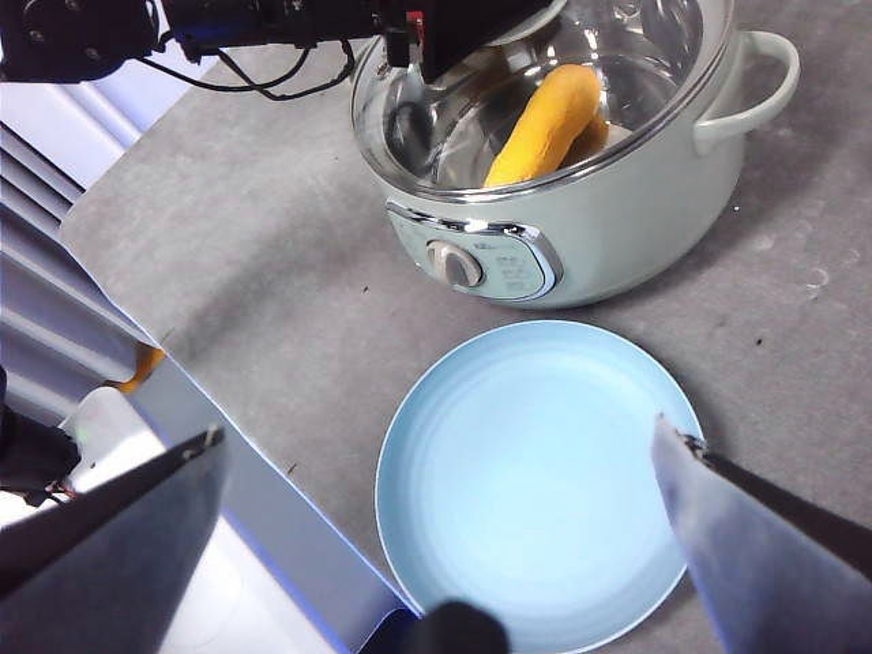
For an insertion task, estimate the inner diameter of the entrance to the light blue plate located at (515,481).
0.184 metres
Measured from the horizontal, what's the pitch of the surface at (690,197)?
88°
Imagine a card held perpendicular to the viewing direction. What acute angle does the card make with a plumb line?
52°
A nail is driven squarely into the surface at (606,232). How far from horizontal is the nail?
5°
